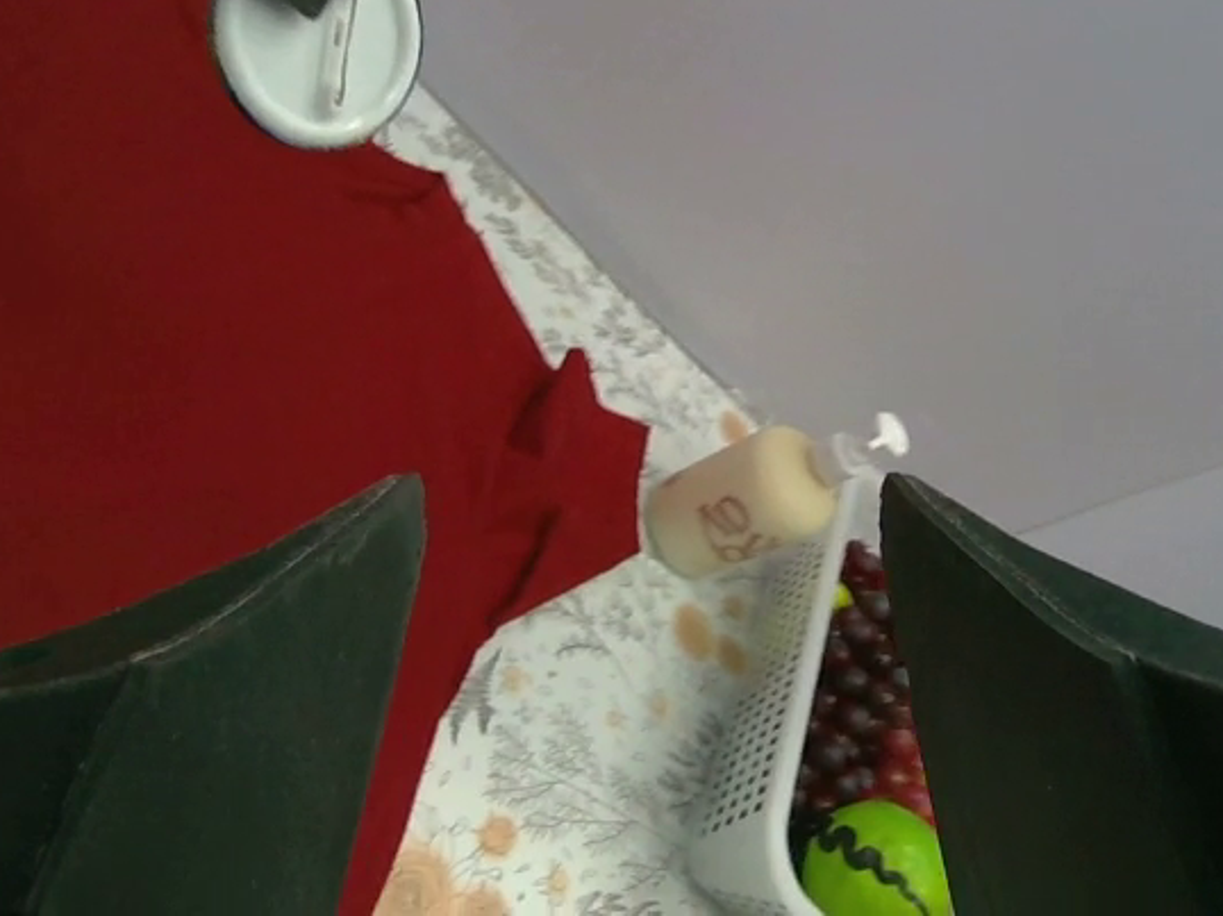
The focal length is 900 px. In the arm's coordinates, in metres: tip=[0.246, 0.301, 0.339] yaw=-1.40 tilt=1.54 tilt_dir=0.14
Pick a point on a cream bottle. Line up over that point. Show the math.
Cream bottle: pixel (755, 496)
Going straight down, the gripper lands at: (75, 804)
Offset right in the image ≈ 0.304 m
Offset up in the image ≈ 0.215 m
Image right, in the arm's axes = (cos(yaw), sin(yaw)) = (cos(-1.40), sin(-1.40)) = (0.170, -0.985)
Image up, in the arm's axes = (-sin(yaw), cos(yaw)) = (0.985, 0.170)
Move = offset right × image right + offset up × image up = 0.304 × (0.170, -0.985) + 0.215 × (0.985, 0.170) = (0.263, -0.263) m
New position = tip + move = (0.246, 0.301) + (0.263, -0.263) = (0.509, 0.038) m
Length of the move = √(0.263² + (-0.263)²) = 0.372 m
Already lined up (within 0.02 m)? 0.372 ≥ 0.02, so no
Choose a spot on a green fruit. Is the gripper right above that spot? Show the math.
Green fruit: pixel (871, 864)
Going straight down, the gripper lands at: (75, 804)
Offset right in the image ≈ 0.356 m
Offset up in the image ≈ 0.006 m, ignoring height (the point only appears below the landing spot because of the viewpoint)
Image right, in the arm's axes = (cos(yaw), sin(yaw)) = (cos(-1.40), sin(-1.40)) = (0.170, -0.985)
Image up, in the arm's axes = (-sin(yaw), cos(yaw)) = (0.985, 0.170)
Move = offset right × image right + offset up × image up = 0.356 × (0.170, -0.985) + 0.006 × (0.985, 0.170) = (0.066, -0.350) m
New position = tip + move = (0.246, 0.301) + (0.066, -0.350) = (0.312, -0.049) m
Length of the move = √(0.066² + (-0.350)²) = 0.356 m
Lined up (within 0.02 m)? 0.356 ≥ 0.02, so no
